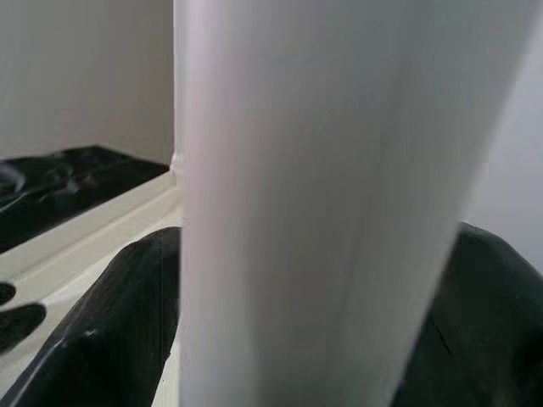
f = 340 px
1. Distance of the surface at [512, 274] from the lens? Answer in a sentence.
The distance from the camera to the surface at [512, 274] is 6.5 cm.
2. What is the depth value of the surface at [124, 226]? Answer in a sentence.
From the look of it, the surface at [124, 226] is 47.9 cm from the camera.
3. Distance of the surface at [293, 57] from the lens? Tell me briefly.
The surface at [293, 57] is at a depth of 4.8 cm.
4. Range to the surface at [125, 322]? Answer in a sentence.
The z-distance from the camera to the surface at [125, 322] is 6.1 cm.
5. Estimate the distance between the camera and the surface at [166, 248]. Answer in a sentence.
The image puts the surface at [166, 248] at a depth of 7.4 cm.
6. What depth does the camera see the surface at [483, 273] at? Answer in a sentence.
The range from the camera to the surface at [483, 273] is 6.8 cm.
